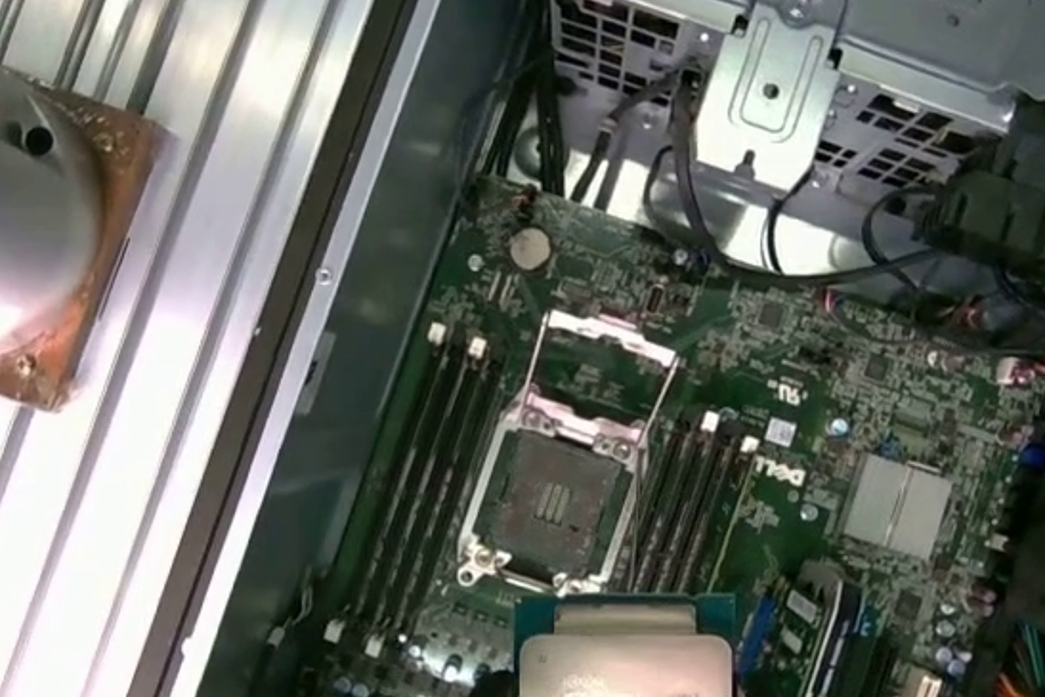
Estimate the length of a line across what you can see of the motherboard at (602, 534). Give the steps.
Real span ≈ 30.7 cm
Opposite edges: (374, 458), (974, 658)
Span in the image = sqrt((974 - 374)^2 + (658 - 458)^2) = 632 px
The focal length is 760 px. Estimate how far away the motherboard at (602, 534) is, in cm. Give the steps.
Distance from the camera = focal length * real span / span in the image = 760 * 30.7 / 632 = 36.9 cm
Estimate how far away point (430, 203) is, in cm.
32.5
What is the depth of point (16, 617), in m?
0.384
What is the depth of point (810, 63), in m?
0.296
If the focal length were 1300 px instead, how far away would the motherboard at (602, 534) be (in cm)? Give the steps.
Distance from the camera = focal length * real span / span in the image = 1300 * 30.7 / 632 = 63.1 cm
